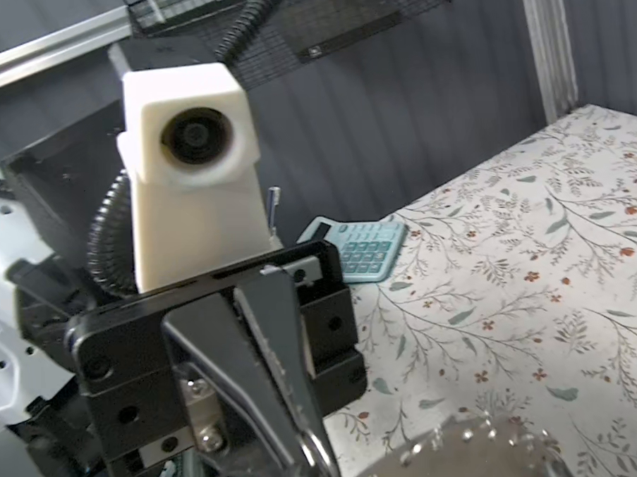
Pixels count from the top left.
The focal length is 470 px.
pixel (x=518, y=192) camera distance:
63.9 centimetres
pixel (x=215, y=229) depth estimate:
19.6 centimetres
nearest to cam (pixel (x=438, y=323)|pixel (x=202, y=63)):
pixel (x=202, y=63)
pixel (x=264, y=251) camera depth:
21.5 centimetres
